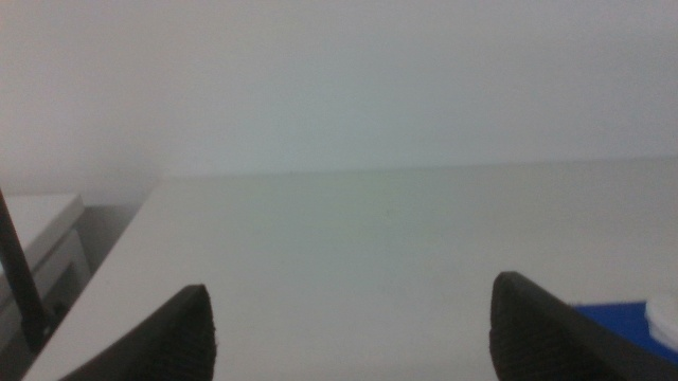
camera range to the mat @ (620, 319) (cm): 38.6
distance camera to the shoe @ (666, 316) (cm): 37.0
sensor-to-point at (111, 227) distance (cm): 68.8
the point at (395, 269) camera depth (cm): 46.7
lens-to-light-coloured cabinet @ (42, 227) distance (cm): 55.0
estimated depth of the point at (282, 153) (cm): 65.2
